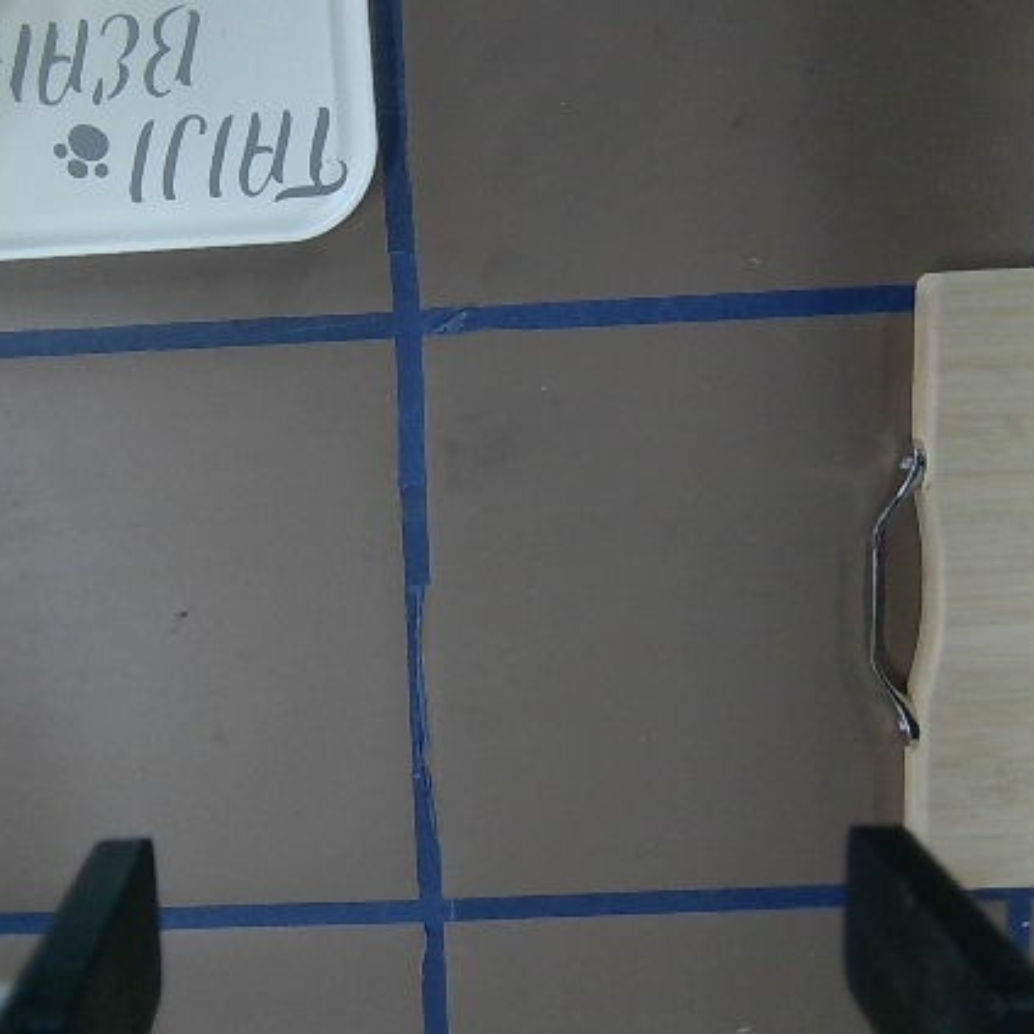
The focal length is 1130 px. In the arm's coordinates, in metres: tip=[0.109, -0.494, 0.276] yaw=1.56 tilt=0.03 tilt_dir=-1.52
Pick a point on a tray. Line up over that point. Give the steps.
Tray: at (142, 76)
Where the gripper would land: (467, 530)
Error right in the picture ≈ -0.118 m
Error up in the picture ≈ 0.171 m
Picture right, in the arm's axes = (cos(yaw), sin(yaw)) = (cos(1.56), sin(1.56)) = (0.011, 1.000)
Picture up, in the arm's axes = (-sin(yaw), cos(yaw)) = (-1.000, 0.011)
Move = error right · picture right + error up · picture up = -0.118 · (0.011, 1.000) + 0.171 · (-1.000, 0.011) = (-0.172, -0.116) m
New position = tip + move = (0.109, -0.494) + (-0.172, -0.116) = (-0.063, -0.610) m
Distance to move = √((-0.172)² + (-0.116)²) = 0.207 m
Lined up already (within 0.02 m)? 0.207 ≥ 0.02, so no
